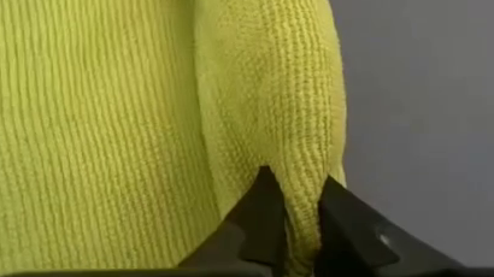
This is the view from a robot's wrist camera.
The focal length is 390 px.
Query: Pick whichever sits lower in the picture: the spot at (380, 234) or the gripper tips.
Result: the spot at (380, 234)
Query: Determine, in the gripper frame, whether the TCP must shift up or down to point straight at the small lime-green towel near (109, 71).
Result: up
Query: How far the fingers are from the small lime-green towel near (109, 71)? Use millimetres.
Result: about 67 mm
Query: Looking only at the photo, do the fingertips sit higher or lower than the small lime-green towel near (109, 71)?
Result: lower
